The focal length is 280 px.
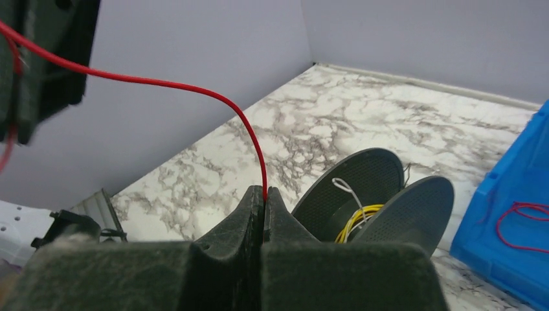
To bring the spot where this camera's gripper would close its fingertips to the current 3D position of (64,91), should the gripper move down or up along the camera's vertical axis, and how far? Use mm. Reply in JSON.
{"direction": "up", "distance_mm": 60}

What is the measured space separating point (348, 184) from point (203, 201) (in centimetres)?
36.6

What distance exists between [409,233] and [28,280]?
0.28 metres

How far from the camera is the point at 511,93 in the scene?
558mm

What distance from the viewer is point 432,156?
0.50 meters

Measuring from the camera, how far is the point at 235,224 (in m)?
0.09

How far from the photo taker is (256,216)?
0.10m

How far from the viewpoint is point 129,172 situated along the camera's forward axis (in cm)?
71.8

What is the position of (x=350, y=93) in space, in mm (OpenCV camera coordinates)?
(192, -164, 725)

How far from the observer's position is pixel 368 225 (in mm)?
211

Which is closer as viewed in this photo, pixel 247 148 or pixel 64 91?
pixel 64 91

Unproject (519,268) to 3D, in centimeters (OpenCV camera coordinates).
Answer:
(25.0, 11.4, 28.6)

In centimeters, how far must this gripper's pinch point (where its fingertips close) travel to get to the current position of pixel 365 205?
20.2

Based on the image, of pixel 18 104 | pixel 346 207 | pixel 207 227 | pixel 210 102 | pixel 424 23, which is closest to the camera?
pixel 18 104

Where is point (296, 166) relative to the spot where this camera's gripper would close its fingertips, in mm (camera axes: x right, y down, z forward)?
(47, 0, 423)

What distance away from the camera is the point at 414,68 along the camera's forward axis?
2.266 ft

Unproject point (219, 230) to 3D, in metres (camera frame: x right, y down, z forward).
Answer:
(-0.018, 0.023, 0.088)

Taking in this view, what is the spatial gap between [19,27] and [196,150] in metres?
0.59

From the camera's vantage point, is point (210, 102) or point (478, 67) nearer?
point (478, 67)

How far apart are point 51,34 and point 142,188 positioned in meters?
0.57

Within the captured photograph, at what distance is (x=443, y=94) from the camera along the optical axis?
62.3cm

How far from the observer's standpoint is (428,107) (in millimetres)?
603

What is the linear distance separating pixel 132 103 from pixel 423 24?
2.262 feet

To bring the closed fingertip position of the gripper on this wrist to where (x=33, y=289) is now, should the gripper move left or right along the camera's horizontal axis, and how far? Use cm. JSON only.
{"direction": "left", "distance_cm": 2.1}

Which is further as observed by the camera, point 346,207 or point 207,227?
point 207,227

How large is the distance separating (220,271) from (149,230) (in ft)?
1.88

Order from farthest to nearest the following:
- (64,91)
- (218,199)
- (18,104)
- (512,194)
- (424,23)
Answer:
(424,23) → (218,199) → (512,194) → (64,91) → (18,104)
